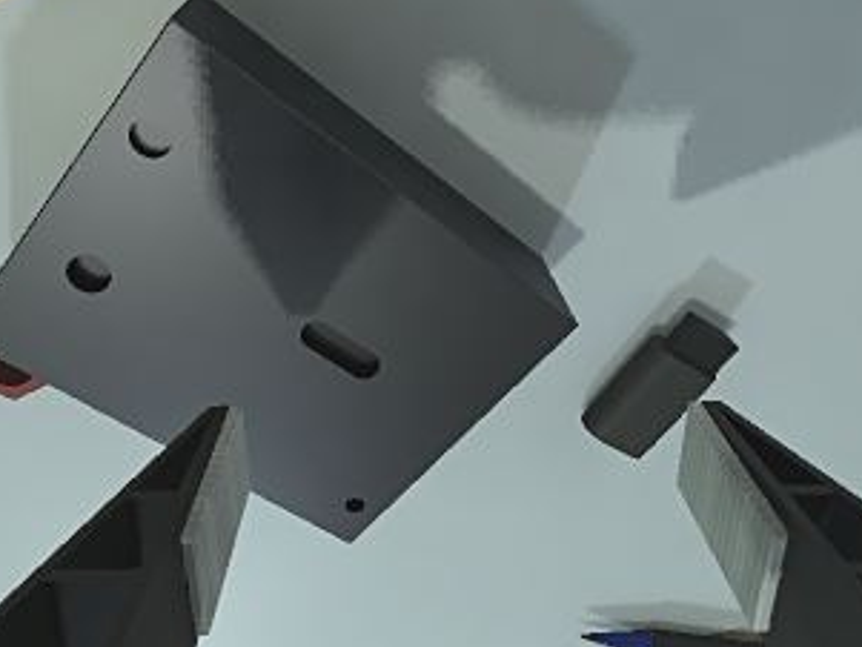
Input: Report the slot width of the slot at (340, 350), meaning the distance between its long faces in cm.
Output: 0.8 centimetres.
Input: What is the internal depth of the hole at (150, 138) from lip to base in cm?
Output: 0.4 centimetres.
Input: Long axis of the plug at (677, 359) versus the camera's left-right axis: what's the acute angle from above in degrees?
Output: 56 degrees.
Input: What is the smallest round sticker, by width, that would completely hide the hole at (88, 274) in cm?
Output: 0.9 centimetres.
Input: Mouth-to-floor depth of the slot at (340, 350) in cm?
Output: 0.6 centimetres.
